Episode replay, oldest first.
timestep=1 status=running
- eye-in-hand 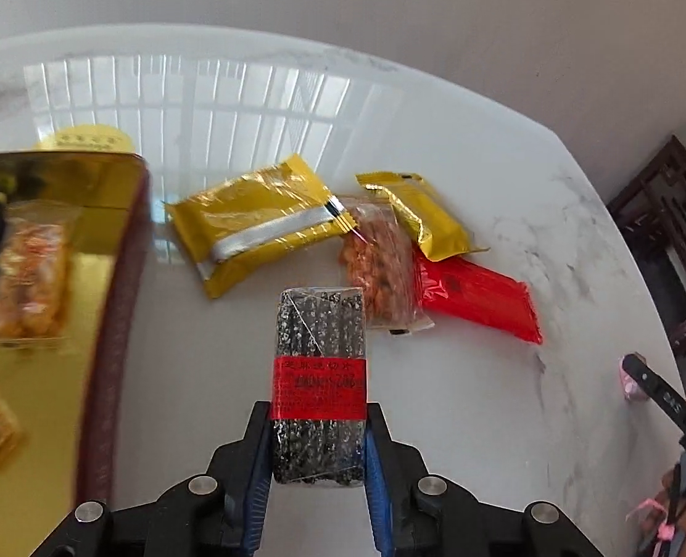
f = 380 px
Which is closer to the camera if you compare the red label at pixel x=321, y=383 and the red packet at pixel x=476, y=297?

red label

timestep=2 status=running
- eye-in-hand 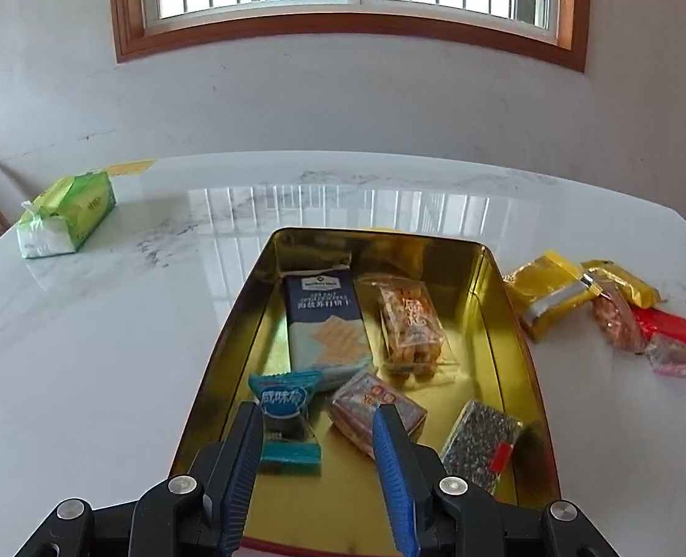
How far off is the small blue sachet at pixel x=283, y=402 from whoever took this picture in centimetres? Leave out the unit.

19.7

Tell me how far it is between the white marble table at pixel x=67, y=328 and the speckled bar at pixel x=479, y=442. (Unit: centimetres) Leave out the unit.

33.6

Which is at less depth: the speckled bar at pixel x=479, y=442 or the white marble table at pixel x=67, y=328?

speckled bar

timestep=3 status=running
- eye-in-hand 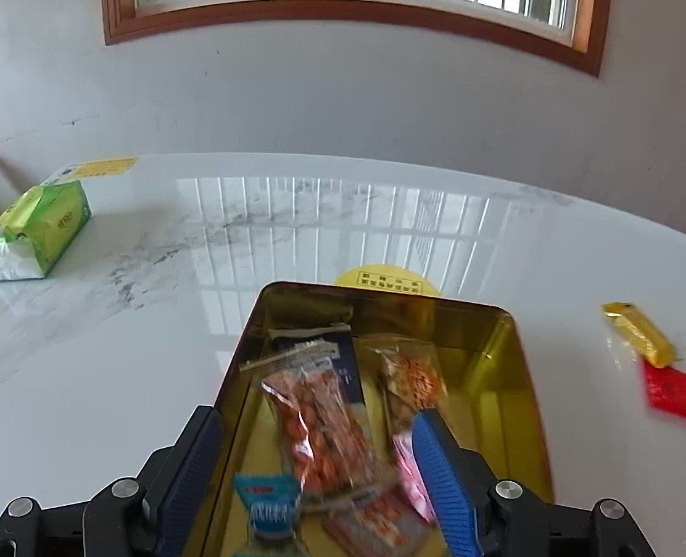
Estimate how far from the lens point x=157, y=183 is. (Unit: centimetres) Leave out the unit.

48.6

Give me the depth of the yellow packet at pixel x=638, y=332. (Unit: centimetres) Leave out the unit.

28.8

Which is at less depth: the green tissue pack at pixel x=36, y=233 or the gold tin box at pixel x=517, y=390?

gold tin box

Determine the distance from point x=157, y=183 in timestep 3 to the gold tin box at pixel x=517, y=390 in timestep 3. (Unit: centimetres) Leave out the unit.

50.7

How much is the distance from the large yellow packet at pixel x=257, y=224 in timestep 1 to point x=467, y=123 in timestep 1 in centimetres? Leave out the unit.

37.6

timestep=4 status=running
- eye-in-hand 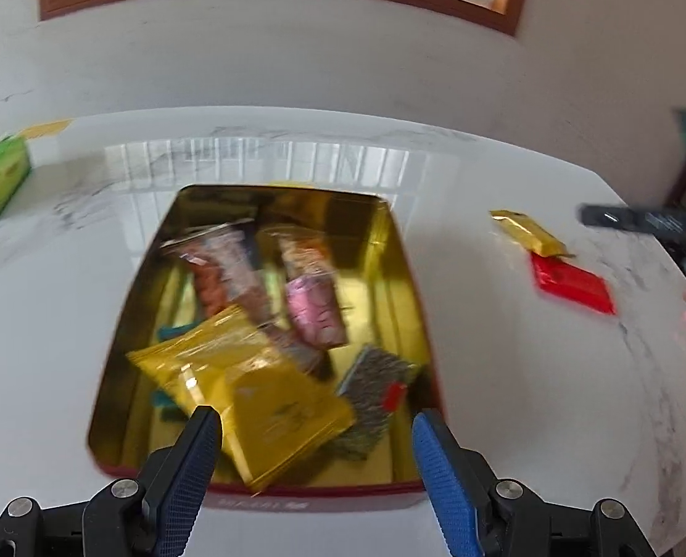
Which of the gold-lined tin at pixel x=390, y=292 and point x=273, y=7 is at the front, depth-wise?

gold-lined tin at pixel x=390, y=292

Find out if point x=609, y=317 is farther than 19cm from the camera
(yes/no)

Yes

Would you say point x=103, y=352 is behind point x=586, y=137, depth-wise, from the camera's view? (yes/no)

No

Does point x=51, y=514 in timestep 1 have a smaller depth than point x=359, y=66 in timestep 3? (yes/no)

Yes

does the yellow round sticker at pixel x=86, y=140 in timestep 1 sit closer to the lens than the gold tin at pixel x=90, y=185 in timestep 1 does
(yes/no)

No

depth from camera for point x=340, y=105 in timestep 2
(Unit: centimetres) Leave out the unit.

108.5

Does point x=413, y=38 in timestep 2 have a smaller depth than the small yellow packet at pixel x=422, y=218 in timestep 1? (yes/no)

No

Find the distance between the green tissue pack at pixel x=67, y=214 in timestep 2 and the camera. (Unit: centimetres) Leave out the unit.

36.1

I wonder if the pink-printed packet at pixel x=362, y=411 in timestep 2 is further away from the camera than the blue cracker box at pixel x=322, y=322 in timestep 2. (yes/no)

No

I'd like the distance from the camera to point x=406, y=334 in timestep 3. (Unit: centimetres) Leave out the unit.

26.9

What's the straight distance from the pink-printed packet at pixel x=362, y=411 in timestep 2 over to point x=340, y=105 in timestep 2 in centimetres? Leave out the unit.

107.7

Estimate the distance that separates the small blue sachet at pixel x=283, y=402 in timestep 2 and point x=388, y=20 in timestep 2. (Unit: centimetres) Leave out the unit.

112.3

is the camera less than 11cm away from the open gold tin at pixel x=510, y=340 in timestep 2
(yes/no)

No

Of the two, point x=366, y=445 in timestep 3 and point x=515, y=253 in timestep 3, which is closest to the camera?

point x=366, y=445 in timestep 3

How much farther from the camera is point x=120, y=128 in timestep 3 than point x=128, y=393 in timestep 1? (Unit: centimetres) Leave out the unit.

86.7

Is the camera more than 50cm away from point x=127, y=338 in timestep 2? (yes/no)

No

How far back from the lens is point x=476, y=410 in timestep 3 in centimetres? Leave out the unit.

24.3

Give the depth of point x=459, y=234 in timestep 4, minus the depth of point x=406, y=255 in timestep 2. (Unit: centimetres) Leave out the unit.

8.4

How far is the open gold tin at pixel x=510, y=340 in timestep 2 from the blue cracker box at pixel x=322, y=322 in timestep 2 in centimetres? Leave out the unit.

12.7

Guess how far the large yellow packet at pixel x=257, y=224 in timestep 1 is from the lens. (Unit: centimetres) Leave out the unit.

21.3

